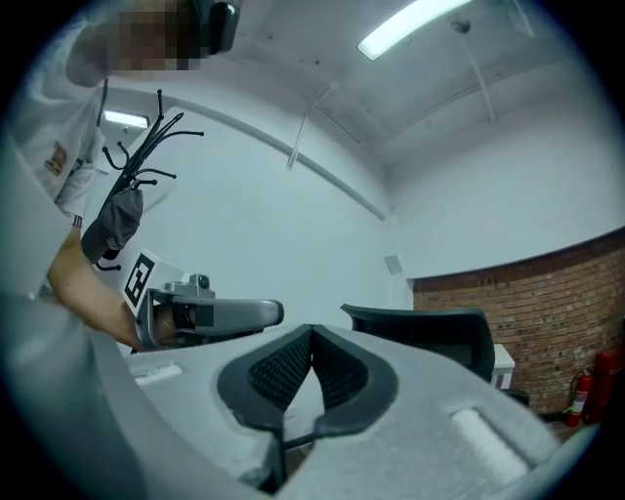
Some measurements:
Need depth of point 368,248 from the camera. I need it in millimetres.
Roughly 1499 millimetres.
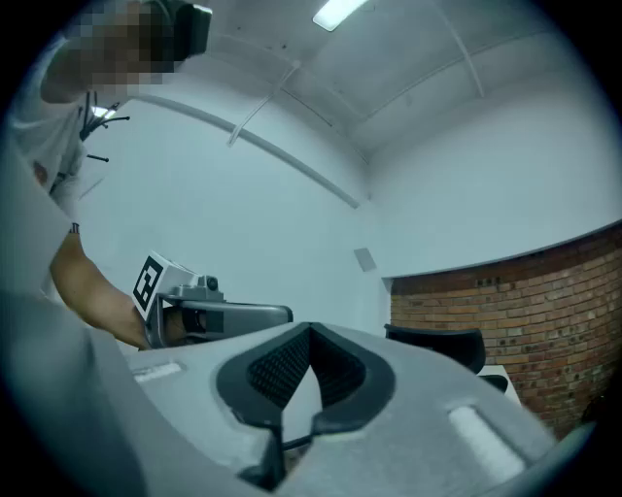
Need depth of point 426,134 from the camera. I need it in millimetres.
Roughly 1249 millimetres.
